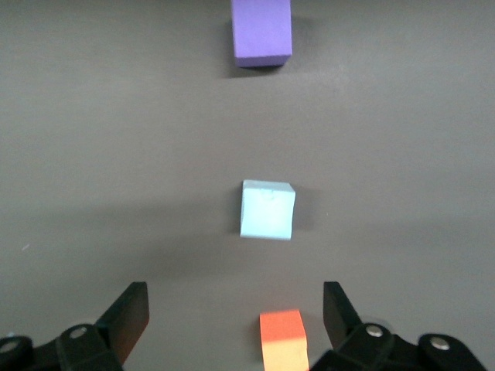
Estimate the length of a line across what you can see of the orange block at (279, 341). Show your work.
True span ≈ 6.1 cm
Edges: (260, 343), (306, 339)
Span in the image = √((306 − 260)² + (343 − 339)²) = 46 px
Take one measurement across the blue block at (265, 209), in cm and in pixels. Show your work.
True span ≈ 6.2 cm
Edges: (241, 207), (293, 212)
Span in the image = √((293 − 241)² + (212 − 207)²) = 52 px
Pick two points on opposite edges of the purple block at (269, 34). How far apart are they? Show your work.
True span ≈ 6.2 cm
Edges: (233, 34), (291, 34)
Span in the image = 291 − 233 = 58 px
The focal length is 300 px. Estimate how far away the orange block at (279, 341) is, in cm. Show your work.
Depth = focal length × true span / span in the image = 300 × 6.1 / 46 = 39.8 cm
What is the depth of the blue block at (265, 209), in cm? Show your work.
Depth = focal length × true span / span in the image = 300 × 6.2 / 52 = 35.8 cm
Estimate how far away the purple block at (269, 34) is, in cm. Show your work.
Depth = focal length × true span / span in the image = 300 × 6.2 / 58 = 32.1 cm
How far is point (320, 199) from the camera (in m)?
0.41
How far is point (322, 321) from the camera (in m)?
0.46
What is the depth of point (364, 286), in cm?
44.5
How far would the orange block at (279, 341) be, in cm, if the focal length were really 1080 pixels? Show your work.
Depth = focal length × true span / span in the image = 1080 × 6.1 / 46 = 143.2 cm
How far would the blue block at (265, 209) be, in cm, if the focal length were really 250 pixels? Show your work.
Depth = focal length × true span / span in the image = 250 × 6.2 / 52 = 29.8 cm
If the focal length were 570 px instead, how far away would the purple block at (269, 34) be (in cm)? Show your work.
Depth = focal length × true span / span in the image = 570 × 6.2 / 58 = 60.9 cm
